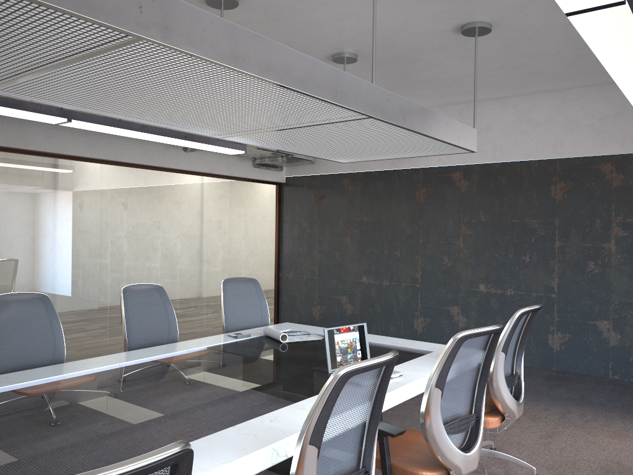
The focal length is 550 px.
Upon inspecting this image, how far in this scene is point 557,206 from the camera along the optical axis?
6576mm

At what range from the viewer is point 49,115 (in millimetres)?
4241

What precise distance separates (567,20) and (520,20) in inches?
14.6

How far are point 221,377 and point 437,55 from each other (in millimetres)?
3813

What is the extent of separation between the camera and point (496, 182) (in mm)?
7022

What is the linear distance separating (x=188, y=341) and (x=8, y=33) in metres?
2.64

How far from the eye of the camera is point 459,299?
288 inches

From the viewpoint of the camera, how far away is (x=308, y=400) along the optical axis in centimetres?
274

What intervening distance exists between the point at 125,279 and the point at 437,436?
531 cm

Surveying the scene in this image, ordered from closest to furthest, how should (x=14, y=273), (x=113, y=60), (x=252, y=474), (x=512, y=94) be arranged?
(x=252, y=474), (x=113, y=60), (x=14, y=273), (x=512, y=94)

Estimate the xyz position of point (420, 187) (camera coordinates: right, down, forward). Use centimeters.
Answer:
(145, -70, 768)

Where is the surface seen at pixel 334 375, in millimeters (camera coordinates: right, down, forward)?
(60, 451, 1791)

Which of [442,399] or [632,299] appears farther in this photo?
[632,299]

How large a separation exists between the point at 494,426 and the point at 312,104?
2.26m

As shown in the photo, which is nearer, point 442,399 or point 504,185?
point 442,399

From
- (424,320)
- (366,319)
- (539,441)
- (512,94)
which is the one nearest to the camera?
(539,441)

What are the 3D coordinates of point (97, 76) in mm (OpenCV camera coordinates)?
(-1035, -763, 2597)

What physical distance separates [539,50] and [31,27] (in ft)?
15.1

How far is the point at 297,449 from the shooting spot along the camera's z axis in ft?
5.99

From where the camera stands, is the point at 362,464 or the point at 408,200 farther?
the point at 408,200

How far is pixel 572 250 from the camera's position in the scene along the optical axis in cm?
647

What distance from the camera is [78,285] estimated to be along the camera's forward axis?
21.1 ft

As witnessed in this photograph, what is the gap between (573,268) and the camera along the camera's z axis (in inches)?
255
